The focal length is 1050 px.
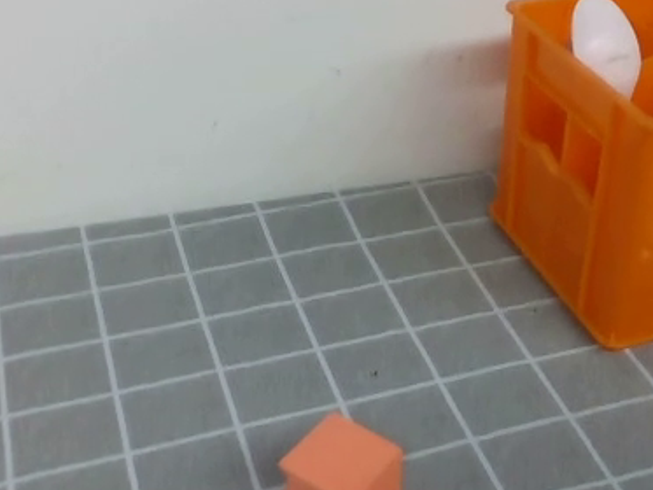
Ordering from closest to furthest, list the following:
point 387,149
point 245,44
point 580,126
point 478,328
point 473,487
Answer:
point 473,487
point 580,126
point 478,328
point 245,44
point 387,149

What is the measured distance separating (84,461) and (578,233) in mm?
269

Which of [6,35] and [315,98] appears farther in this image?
[315,98]

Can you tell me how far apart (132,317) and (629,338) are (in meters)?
0.26

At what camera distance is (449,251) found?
0.62 metres

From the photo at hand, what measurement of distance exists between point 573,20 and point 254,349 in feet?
0.77

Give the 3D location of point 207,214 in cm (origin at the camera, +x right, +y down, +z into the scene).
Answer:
(-7.4, -1.9, 65.9)

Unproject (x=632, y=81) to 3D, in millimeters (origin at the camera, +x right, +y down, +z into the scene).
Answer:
(153, -82, 523)

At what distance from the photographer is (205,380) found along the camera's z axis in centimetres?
53.3

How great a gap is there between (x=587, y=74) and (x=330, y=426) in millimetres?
210

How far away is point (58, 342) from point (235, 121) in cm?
17.2

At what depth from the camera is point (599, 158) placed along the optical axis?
51.4 centimetres

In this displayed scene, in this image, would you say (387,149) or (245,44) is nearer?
(245,44)

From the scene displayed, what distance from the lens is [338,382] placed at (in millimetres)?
531

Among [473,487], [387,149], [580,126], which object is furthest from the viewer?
[387,149]

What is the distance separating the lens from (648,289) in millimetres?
528

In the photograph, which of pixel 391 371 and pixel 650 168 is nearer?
pixel 650 168

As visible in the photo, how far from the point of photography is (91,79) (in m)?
0.60

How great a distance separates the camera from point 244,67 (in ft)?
2.04

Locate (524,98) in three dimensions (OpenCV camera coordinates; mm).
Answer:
(109, -81, 579)

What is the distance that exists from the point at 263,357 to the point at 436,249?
0.14m

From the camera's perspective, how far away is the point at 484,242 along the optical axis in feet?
2.07

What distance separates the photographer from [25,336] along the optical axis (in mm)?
563
